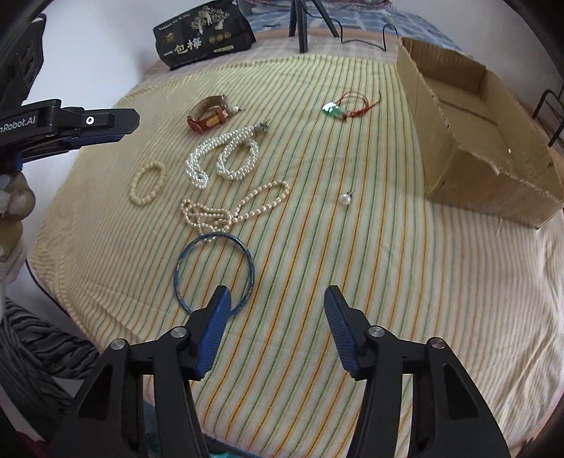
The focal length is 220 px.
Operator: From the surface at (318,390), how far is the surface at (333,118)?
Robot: about 23.6 centimetres
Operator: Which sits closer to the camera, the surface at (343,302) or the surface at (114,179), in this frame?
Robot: the surface at (343,302)
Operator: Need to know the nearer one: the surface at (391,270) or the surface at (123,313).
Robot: the surface at (391,270)
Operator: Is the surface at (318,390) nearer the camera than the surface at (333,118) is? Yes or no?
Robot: yes
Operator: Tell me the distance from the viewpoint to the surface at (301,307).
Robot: about 13.6 centimetres
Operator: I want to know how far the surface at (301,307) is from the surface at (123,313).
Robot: about 16.4 centimetres
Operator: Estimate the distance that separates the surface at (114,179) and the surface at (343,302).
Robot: about 32.0 centimetres
